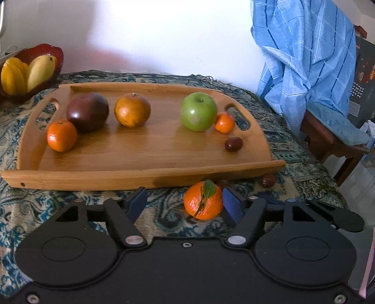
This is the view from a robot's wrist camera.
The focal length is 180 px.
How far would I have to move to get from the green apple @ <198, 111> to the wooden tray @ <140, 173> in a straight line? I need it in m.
0.127 m.
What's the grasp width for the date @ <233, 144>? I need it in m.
0.021 m.
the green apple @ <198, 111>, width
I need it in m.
0.054 m.
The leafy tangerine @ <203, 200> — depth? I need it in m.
0.159 m.
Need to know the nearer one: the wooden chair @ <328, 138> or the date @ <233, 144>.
The date.
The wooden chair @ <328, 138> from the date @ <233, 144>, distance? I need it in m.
0.429 m.
